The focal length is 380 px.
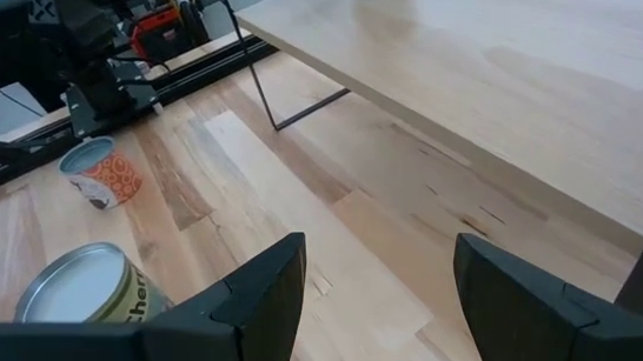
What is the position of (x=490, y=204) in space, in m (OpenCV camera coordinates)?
(0.151, 0.021, 0.330)

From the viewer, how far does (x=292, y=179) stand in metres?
0.421

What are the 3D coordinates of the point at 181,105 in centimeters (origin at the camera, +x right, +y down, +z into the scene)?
(-21.7, -11.8, 61.6)

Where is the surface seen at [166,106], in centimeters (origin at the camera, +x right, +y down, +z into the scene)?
(-24.3, -11.7, 62.5)

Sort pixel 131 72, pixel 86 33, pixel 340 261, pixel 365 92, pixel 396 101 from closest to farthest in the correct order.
pixel 396 101 < pixel 365 92 < pixel 340 261 < pixel 86 33 < pixel 131 72

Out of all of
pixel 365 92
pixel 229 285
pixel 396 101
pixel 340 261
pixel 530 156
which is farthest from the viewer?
pixel 340 261

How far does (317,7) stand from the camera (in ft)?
1.170

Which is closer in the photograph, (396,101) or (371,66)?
(396,101)

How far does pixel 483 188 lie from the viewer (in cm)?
34.5

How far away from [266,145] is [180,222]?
137mm

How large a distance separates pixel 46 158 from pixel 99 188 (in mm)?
200

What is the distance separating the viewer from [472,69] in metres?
0.218

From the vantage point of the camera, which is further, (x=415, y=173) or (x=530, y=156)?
(x=415, y=173)

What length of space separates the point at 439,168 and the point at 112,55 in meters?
0.478

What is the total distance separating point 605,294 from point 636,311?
142 millimetres

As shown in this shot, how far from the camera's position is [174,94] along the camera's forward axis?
631 millimetres

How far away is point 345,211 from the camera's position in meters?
0.368

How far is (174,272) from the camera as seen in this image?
1.199 ft

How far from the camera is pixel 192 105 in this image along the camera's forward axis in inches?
23.94

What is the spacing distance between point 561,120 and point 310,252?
230 mm

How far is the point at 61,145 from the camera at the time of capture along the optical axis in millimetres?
581

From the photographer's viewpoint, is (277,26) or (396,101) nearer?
(396,101)

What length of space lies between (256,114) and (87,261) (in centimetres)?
32.5
